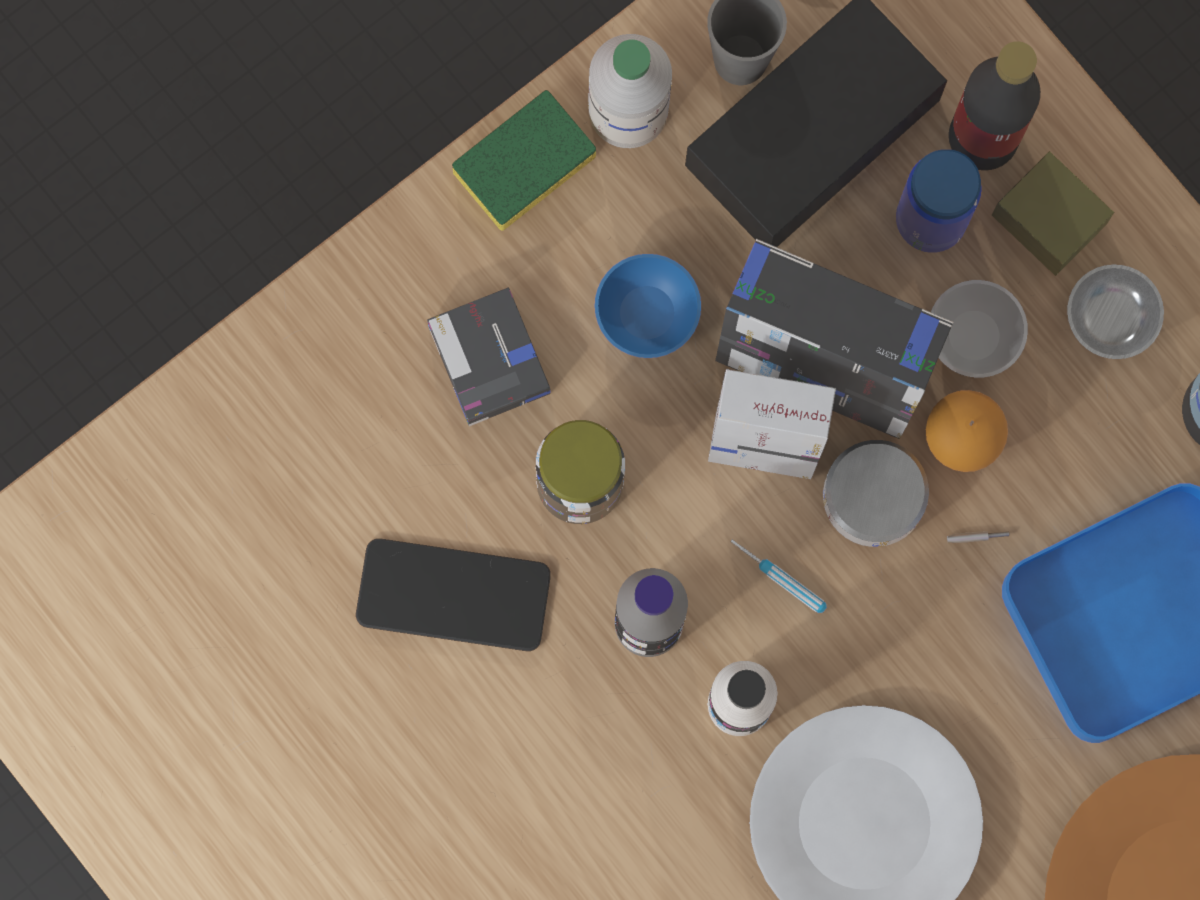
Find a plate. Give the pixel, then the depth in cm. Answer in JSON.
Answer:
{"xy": [866, 810], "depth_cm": 296.2}

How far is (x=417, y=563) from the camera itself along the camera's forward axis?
9.807 feet

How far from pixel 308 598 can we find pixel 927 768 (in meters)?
0.525

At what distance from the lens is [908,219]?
2.984 m

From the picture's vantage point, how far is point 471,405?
9.808ft

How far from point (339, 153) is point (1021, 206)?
1.065 metres

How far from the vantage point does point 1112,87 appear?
152.88 inches

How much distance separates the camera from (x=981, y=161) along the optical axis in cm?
303.2

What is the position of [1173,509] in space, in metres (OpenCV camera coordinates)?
(0.474, 0.049, 3.008)

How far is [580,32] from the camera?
3888 millimetres

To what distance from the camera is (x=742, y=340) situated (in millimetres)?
2908

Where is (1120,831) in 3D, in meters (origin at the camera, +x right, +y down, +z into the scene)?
(0.423, 0.310, 2.957)

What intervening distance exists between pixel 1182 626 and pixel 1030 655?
0.418 ft

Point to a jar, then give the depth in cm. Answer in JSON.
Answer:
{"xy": [938, 201], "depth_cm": 292.3}

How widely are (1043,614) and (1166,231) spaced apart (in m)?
0.342

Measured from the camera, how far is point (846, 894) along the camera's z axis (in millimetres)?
2948
